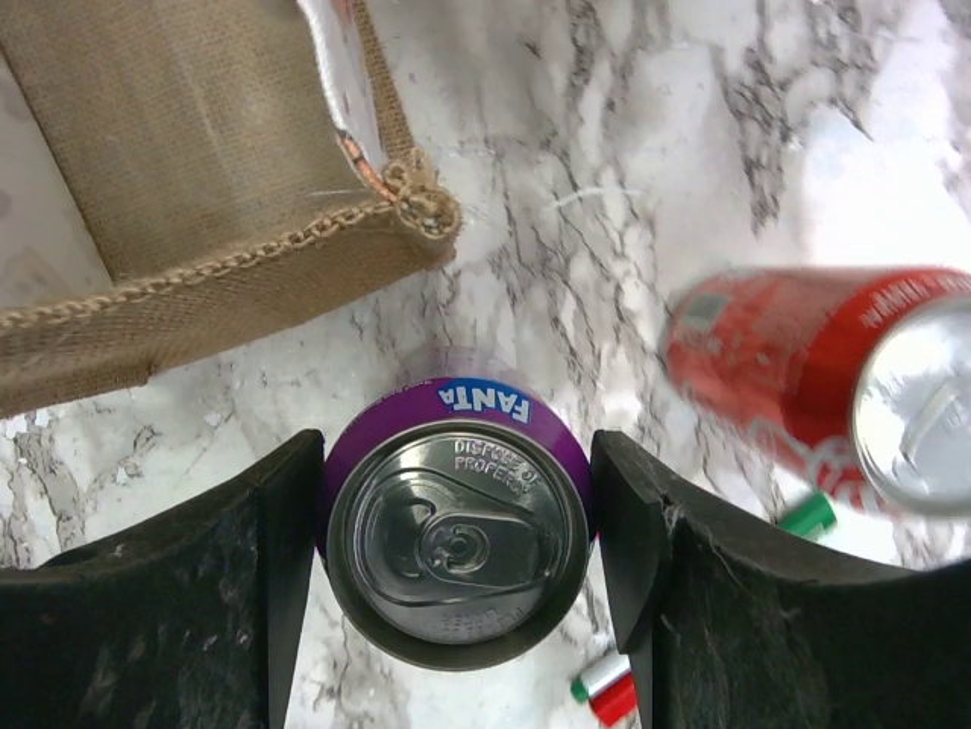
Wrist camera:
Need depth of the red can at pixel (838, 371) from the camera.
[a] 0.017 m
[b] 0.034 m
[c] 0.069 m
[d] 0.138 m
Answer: [d] 0.138 m
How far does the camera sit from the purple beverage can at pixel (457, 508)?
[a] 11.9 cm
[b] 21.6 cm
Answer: [a] 11.9 cm
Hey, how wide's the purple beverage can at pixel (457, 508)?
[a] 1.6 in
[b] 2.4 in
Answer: [b] 2.4 in
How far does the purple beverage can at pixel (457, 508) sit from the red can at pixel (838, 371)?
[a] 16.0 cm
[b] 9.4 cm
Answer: [b] 9.4 cm
